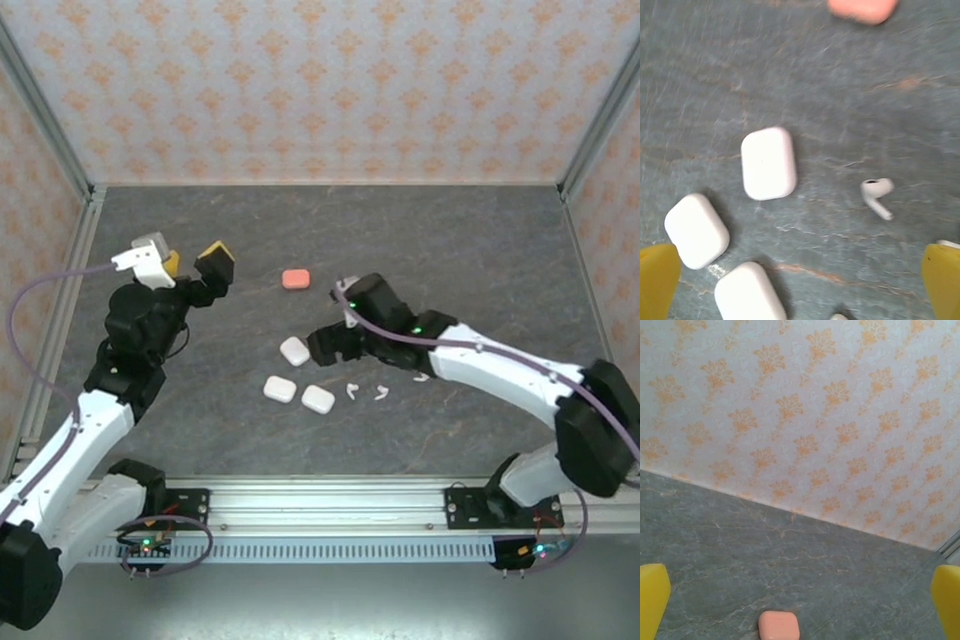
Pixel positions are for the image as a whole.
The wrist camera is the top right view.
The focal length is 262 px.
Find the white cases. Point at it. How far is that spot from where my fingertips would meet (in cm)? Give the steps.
Where the fingertips would meet: pixel (800, 255), depth: about 9.3 cm
White cases: pixel (697, 229), depth: about 21.4 cm
Ahead = object depth - fingertip depth = 21.4 - 9.3 = 12.1 cm
Right of the fingertips: about -8.5 cm
Down from the fingertips: about 2.4 cm
Straight-line distance = sqrt(ahead^2 + right^2 + down^2) = sqrt(12.1^2 + (-8.5)^2 + 2.4^2) = 15.0 cm
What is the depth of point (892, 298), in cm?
18.5
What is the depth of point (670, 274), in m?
0.088
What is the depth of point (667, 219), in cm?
22.3
